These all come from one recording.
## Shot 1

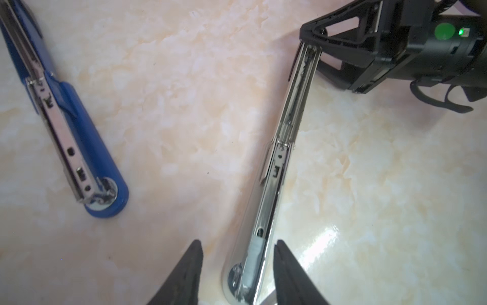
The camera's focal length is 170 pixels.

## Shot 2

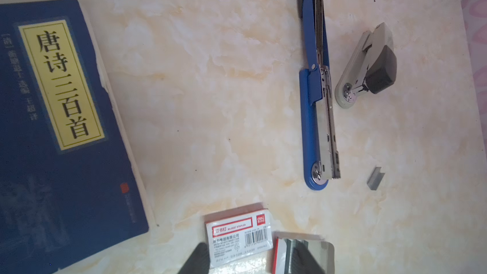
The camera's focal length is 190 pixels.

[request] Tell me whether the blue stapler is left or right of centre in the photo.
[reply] right
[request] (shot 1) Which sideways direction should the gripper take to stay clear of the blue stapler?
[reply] right
